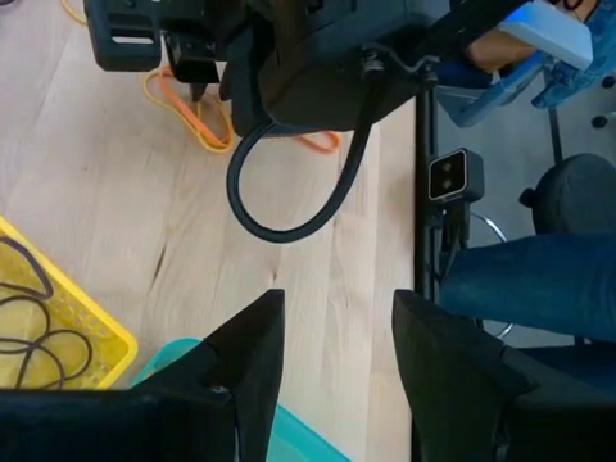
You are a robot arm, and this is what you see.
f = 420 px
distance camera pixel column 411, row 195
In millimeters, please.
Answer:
About 425 millimeters.
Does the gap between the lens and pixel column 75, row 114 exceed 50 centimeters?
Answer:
No.
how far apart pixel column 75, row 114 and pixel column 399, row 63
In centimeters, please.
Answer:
About 23.6 centimeters.
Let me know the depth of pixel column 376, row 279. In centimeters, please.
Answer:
About 37.7 centimeters.
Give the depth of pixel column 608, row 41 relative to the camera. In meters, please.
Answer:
About 0.924 meters.
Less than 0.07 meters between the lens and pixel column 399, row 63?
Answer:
No.
